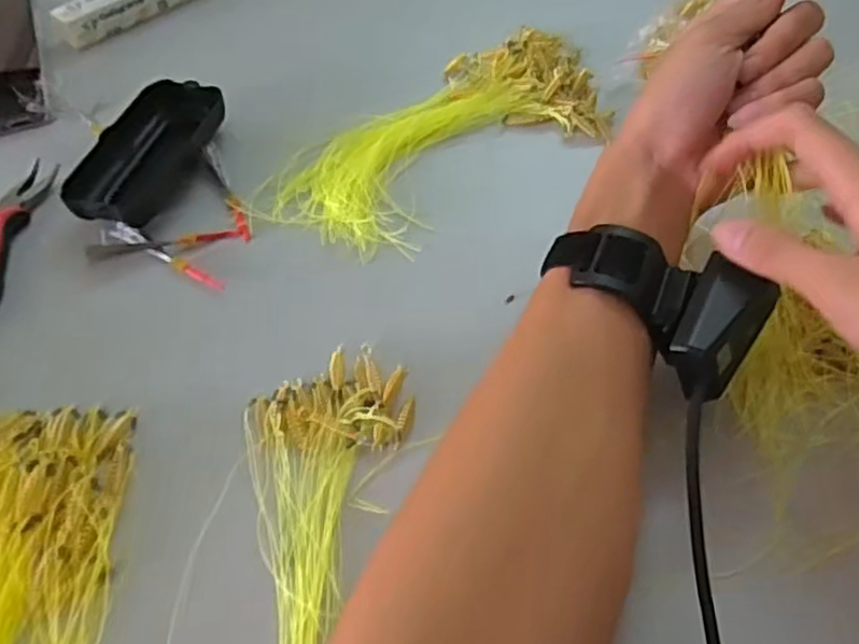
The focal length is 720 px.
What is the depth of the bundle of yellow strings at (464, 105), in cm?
46.4
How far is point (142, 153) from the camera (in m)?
0.423
